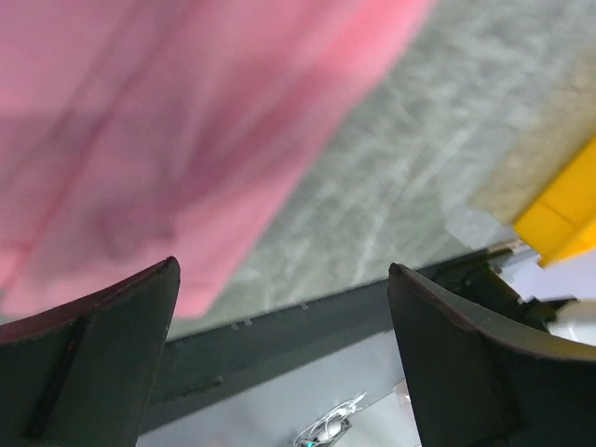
Q1. From this vantage point, how far off is the point at column 532, row 45? Give it in metres. Roughly is fine.
A1. 0.22 meters

Q2. In terms of distance to the camera, which is greater: the point at column 327, row 260 or the pink cloth at column 159, row 139?
A2. The point at column 327, row 260

Q3. Report the depth value at the point at column 491, row 114. Give it in metres. Roughly is fine.
A3. 0.25 meters

Q4. how about the point at column 76, row 373, is it farther than 0.037 meters from the camera
A4. Yes

